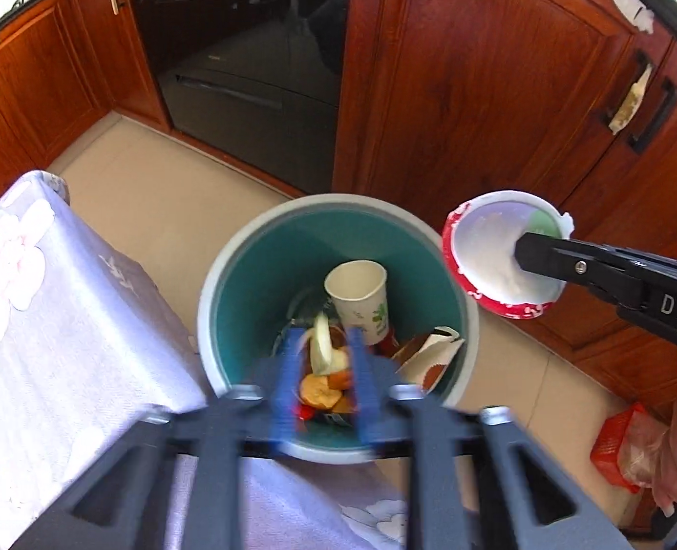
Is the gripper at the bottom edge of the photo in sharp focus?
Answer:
No, the gripper at the bottom edge appears blurred.
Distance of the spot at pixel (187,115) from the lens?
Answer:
Approx. 67.8 centimetres
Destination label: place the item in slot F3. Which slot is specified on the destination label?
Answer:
Slot F3.
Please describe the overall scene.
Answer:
The photo looks down into a round green bin standing on a beige tiled floor, with a paper cup and other discarded items inside. Reddish-brown wooden cabinets stand behind it, and a lilac floral cloth is draped on the left. On the right, a black gripper holds a red and white container beside the rim of the bin.
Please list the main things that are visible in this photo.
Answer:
The photo shows a round bin with discarded items, a patterned cloth, reddish-brown cabinets, a red basket, a red and white container and black gripper parts.
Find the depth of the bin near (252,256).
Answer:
Approx. 27.3 centimetres
